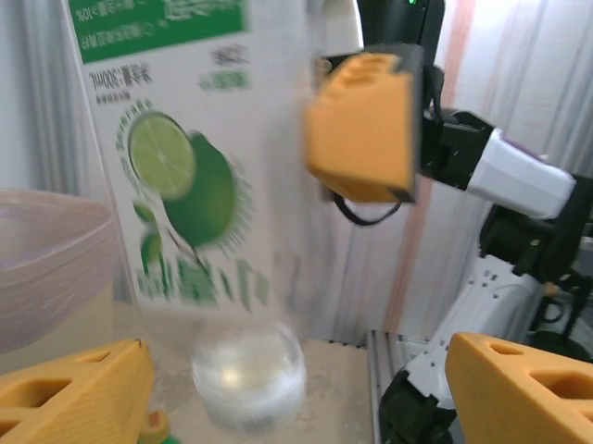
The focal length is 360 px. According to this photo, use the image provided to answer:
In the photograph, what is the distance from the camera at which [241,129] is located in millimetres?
87

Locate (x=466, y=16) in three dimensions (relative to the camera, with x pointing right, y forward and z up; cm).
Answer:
(29.1, 59.9, 34.1)

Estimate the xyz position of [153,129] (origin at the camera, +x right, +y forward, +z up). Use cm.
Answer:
(-3.7, 9.4, 2.4)

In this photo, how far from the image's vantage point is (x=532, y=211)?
380 mm

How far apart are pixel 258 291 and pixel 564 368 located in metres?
0.070

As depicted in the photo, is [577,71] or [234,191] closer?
[234,191]

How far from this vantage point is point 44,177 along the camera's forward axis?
0.808 meters

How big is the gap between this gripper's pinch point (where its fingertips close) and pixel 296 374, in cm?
1.6

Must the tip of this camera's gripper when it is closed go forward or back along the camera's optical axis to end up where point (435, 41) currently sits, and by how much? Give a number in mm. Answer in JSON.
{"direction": "forward", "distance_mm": 155}

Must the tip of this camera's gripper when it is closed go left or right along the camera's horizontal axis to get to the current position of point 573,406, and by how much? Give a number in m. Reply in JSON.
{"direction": "right", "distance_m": 0.044}

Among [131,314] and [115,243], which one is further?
[131,314]

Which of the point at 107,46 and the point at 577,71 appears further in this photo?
the point at 577,71

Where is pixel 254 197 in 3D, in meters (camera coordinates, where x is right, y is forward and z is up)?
(-0.010, 0.092, 0.006)

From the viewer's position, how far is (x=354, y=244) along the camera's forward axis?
760 millimetres

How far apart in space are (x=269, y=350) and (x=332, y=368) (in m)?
0.644

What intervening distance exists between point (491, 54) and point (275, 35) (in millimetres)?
680

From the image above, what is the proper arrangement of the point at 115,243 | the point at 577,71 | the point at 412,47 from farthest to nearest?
the point at 577,71, the point at 115,243, the point at 412,47

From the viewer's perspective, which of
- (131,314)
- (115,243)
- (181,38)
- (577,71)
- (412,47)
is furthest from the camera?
(131,314)

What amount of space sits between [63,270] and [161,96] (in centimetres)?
39.4

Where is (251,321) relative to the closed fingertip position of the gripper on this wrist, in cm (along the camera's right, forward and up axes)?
(-1.2, 0.8, 0.5)

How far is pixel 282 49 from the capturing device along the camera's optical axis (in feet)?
0.268

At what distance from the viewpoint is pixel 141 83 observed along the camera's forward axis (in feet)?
0.301

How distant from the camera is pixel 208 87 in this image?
86 millimetres

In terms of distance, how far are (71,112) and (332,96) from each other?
831 mm

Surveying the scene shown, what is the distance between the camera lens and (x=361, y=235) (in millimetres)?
751

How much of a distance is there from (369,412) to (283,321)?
0.598 meters

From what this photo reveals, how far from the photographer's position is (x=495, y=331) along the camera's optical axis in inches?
16.98
